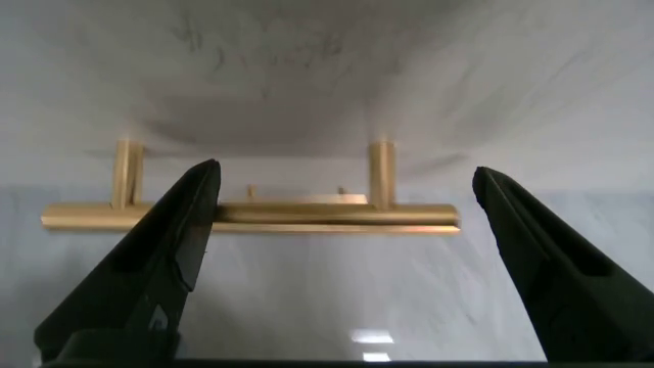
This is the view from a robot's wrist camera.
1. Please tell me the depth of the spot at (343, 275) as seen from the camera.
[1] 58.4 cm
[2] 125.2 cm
[1] 58.4 cm
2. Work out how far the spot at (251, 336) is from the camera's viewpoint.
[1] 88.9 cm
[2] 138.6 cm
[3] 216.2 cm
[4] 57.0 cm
[4] 57.0 cm
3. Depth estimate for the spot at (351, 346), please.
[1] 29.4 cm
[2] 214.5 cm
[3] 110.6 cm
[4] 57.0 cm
[4] 57.0 cm
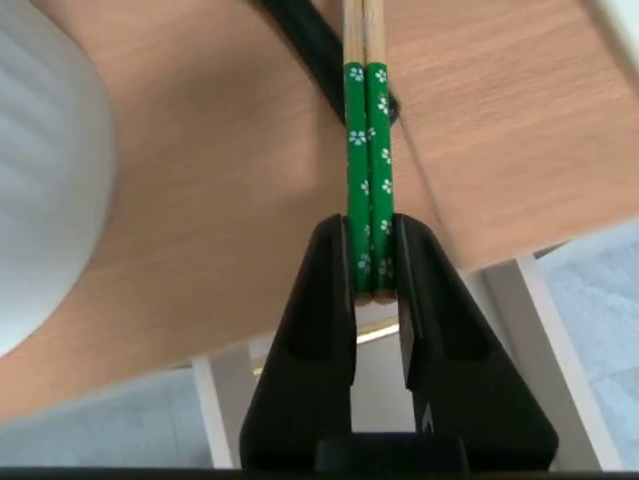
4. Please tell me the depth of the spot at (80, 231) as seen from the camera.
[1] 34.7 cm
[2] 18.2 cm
[2] 18.2 cm
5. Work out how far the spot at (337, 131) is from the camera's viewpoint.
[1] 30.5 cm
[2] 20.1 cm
[2] 20.1 cm
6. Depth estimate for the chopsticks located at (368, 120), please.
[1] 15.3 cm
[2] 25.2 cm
[1] 15.3 cm
